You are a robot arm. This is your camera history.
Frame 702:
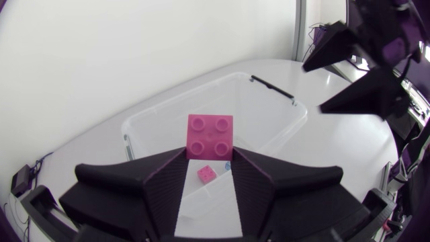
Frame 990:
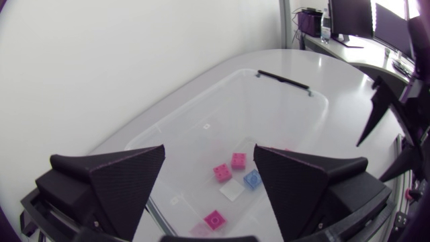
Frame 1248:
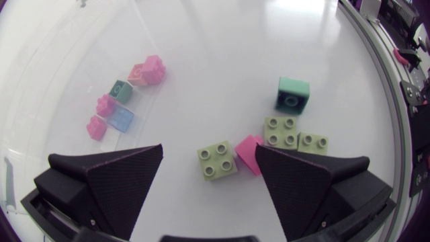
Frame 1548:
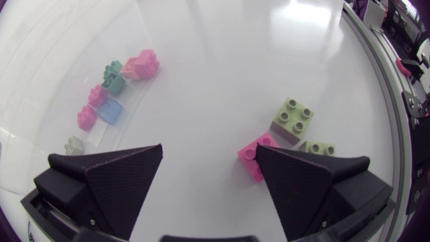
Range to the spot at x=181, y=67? 21.0 centimeters
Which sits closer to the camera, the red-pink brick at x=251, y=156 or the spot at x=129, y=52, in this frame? The red-pink brick at x=251, y=156
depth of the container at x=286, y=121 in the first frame 27.3 centimeters
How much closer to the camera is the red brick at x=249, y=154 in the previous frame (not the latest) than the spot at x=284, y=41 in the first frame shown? 95.4 centimeters
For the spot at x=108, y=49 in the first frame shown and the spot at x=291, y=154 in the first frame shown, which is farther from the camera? The spot at x=108, y=49 in the first frame shown
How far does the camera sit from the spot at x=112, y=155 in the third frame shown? 6.0 centimeters
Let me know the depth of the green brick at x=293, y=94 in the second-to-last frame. 12.4 centimeters
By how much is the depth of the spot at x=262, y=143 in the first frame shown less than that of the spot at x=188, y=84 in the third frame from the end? 29.9 centimeters
